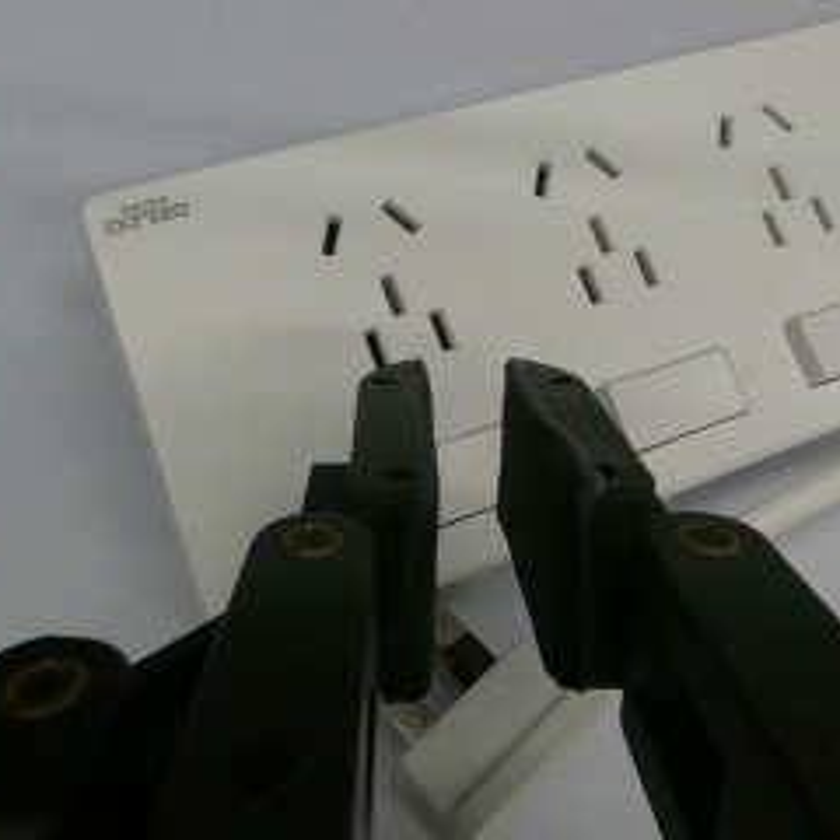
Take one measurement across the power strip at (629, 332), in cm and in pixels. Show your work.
Real size ≈ 8.3 cm
Edges: (570, 86), (667, 491)
Apparent size = √((667 − 570)² + (491 − 86)²) = 416 px
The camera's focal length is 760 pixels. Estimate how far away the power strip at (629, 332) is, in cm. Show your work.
Depth = focal length × real size / apparent size = 760 × 8.3 / 416 = 15.2 cm
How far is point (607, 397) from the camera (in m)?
0.139
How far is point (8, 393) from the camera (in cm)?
14.7
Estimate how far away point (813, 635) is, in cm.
6.1
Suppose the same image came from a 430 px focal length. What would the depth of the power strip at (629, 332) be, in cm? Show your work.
Depth = focal length × real size / apparent size = 430 × 8.3 / 416 = 8.6 cm
